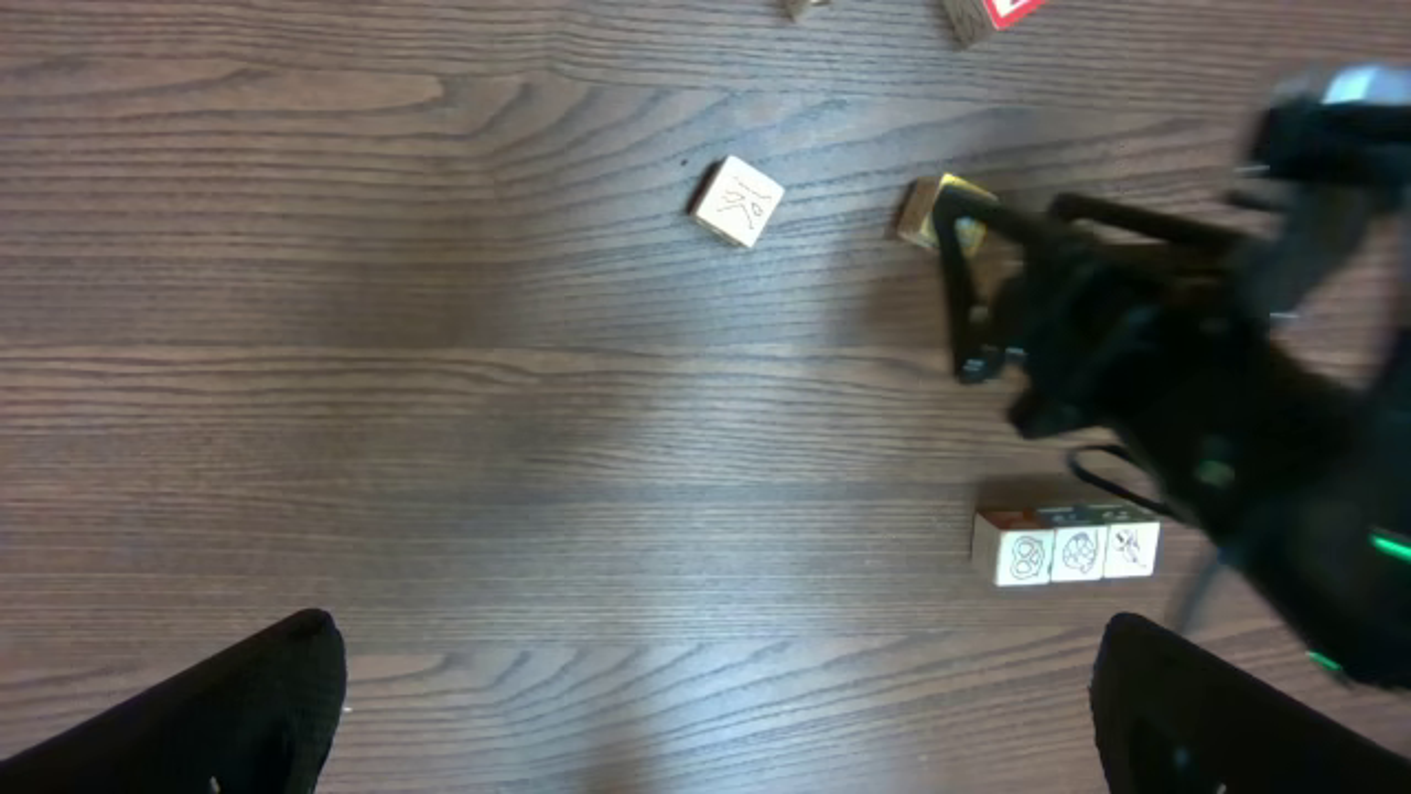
**will need to grip the pale cream wooden cube located at [741, 197], how wide is it
A rough figure will do. Say it as you would aloud.**
Three centimetres.

